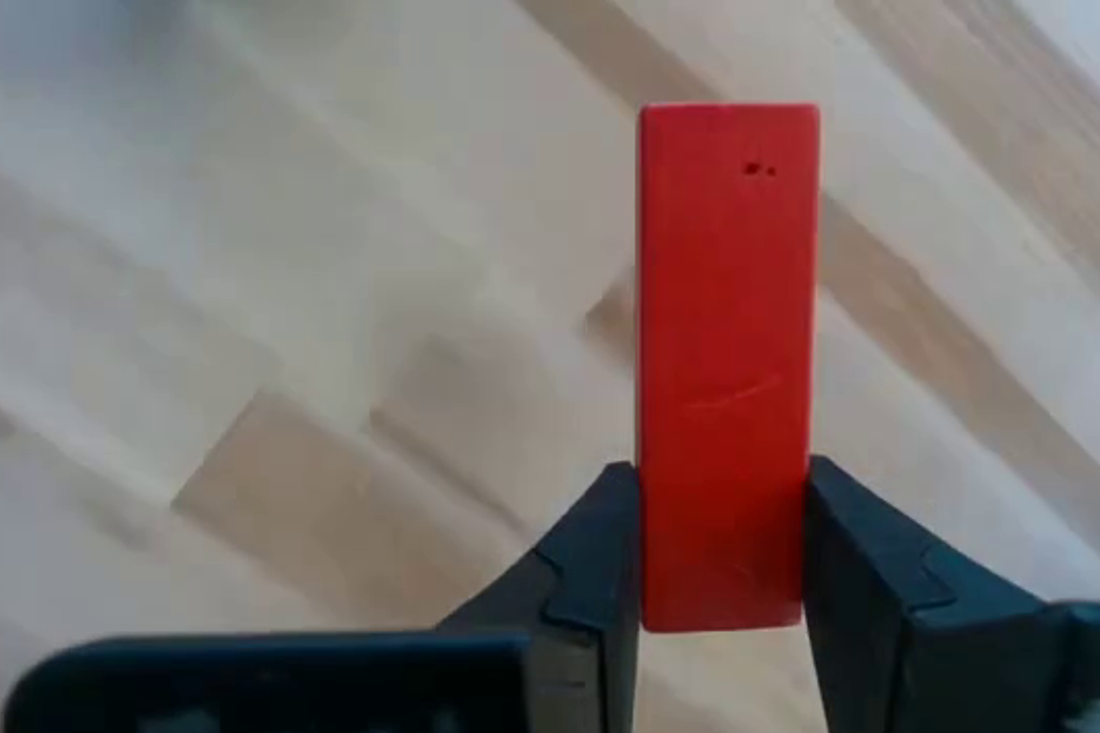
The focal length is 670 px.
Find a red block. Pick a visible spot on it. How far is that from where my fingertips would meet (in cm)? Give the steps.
Where the fingertips would meet: pixel (710, 490), depth ≈ 10.9 cm
Red block: pixel (729, 154), depth ≈ 8.4 cm
Forward = object depth - fingertip depth = 8.4 - 10.9 = -2.5 cm
Right of the fingertips ≈ 0.0 cm
Down from the fingertips ≈ -4.6 cm
Distance = √(forward² + right² + down²) = √((-2.5)² + 0.0² + (-4.6)²) = 5.2 cm
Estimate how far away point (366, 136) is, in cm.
14.1
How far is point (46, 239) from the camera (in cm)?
13.9
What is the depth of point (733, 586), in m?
0.09
